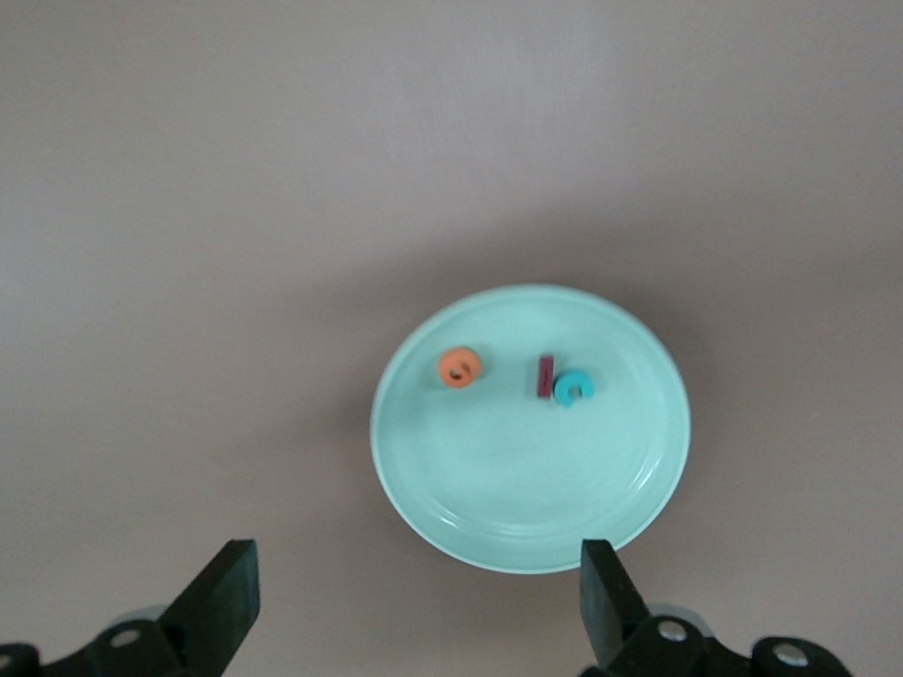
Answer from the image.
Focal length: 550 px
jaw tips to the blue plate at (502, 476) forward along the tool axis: 20.0 centimeters
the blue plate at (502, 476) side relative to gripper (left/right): right
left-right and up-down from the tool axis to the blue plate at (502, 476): right by 4.2 centimeters, then down by 4.4 centimeters
